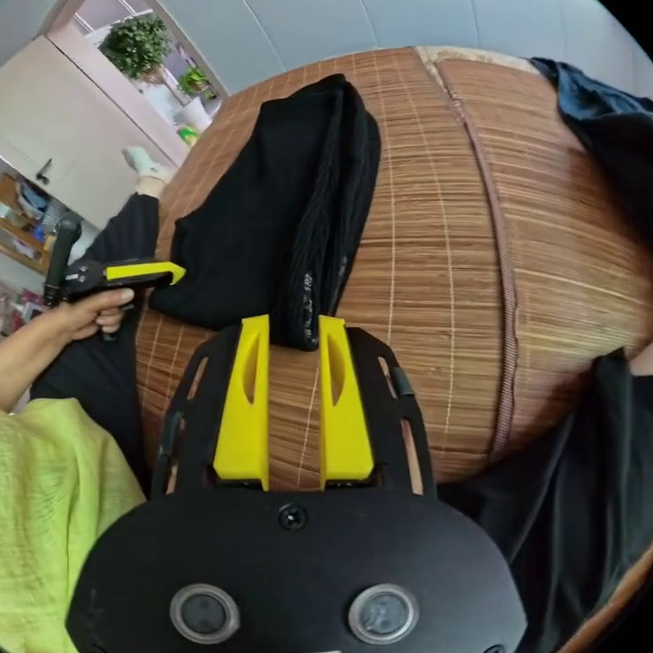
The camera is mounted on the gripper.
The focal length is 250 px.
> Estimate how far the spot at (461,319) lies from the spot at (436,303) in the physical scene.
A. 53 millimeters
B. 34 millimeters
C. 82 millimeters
B. 34 millimeters
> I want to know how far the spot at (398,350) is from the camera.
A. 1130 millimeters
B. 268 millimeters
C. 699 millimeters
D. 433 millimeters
B. 268 millimeters
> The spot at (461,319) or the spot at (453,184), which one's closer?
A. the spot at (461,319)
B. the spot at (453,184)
A. the spot at (461,319)
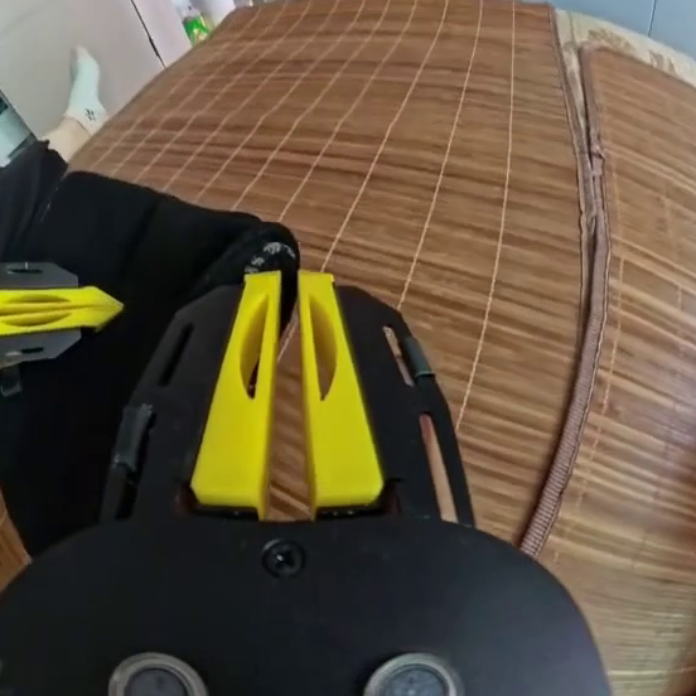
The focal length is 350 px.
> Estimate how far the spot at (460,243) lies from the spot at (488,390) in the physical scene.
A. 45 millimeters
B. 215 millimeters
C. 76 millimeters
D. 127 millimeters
D. 127 millimeters
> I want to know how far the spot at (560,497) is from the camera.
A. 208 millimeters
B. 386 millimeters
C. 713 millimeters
A. 208 millimeters
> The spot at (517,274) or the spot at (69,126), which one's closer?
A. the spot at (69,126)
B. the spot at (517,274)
B. the spot at (517,274)
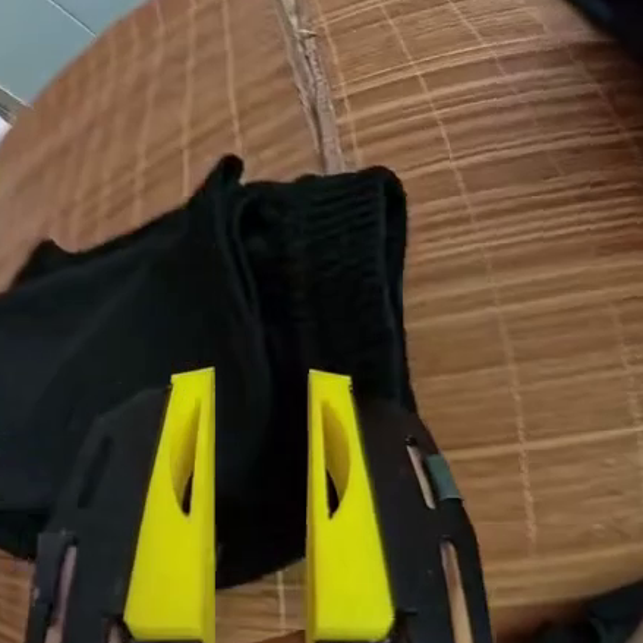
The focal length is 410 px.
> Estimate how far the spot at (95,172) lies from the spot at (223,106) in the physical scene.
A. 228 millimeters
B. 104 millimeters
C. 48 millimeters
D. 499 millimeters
A. 228 millimeters
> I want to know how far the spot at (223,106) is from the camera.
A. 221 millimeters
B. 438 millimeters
B. 438 millimeters
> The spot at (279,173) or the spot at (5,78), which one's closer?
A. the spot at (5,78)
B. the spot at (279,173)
B. the spot at (279,173)
